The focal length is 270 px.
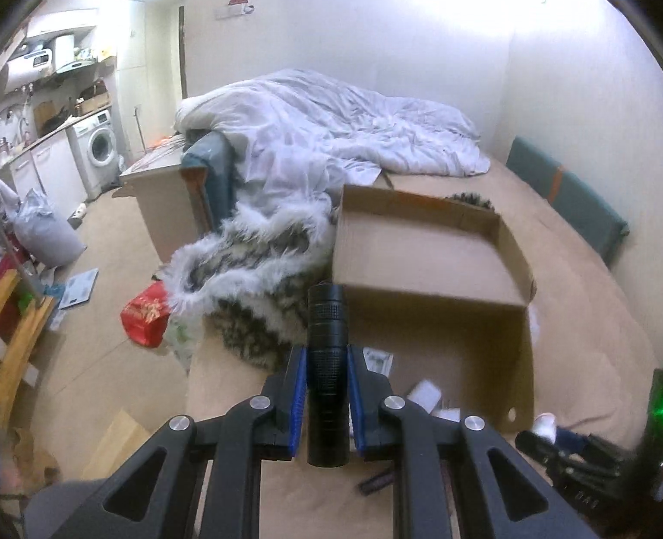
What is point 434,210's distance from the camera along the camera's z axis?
0.421 m

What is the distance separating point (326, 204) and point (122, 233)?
5.424 feet

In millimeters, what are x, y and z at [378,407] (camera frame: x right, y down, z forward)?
(15, 43, 75)

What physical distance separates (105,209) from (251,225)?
213.6 cm

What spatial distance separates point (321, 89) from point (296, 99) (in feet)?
0.573

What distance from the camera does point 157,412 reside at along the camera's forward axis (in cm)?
64.7

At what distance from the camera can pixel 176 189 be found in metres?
0.705

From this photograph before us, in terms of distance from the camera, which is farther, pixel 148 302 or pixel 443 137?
pixel 443 137

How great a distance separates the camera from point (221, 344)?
1.279ft

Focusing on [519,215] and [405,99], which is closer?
[519,215]

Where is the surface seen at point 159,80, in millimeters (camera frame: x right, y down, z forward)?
(-2078, -2369, 2132)

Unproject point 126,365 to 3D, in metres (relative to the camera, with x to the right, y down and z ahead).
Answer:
(-0.785, 0.356, 0.745)

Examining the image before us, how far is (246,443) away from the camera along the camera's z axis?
0.056m

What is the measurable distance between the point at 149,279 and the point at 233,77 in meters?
1.262

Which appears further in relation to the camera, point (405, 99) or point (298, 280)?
point (405, 99)

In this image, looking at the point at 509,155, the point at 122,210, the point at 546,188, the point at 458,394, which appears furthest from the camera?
the point at 122,210

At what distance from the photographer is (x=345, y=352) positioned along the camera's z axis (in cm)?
11.4

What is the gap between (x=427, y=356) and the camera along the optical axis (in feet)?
1.207

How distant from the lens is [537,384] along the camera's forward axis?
0.348 m

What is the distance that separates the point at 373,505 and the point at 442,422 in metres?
0.292

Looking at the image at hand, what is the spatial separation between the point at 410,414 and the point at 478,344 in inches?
15.29

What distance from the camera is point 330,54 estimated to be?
119.4 centimetres

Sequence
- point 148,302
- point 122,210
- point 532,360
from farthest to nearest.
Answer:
1. point 122,210
2. point 148,302
3. point 532,360
